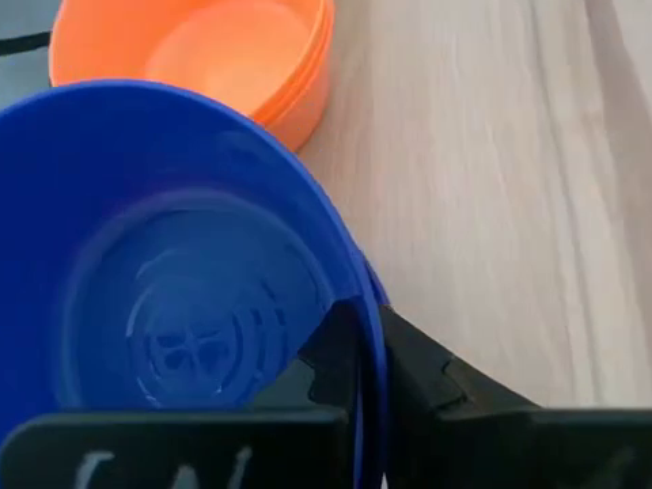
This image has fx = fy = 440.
Query: Which has the larger depth value, the blue bowl near (143, 299) or the surface at (493, 184)?
Result: For the blue bowl near (143, 299) versus the surface at (493, 184), the deeper object is the surface at (493, 184).
Query: The surface at (167, 127) and the blue bowl near (143, 299): distance? Measure in mm.
Result: From the surface at (167, 127) to the blue bowl near (143, 299) it is 55 mm.
Query: What's the distance to the surface at (102, 156) from the camera position? Measure in mm.
Result: The surface at (102, 156) is at a depth of 122 mm.
Query: Less than 100 mm from the camera: is that where the surface at (44, 361) is? Return a boolean.
Result: False
Query: Can you see whether the surface at (8, 48) or the surface at (395, 307) is farther from the camera?
Result: Ranking the surface at (8, 48) and the surface at (395, 307) by depth, the farther comes out as the surface at (8, 48).
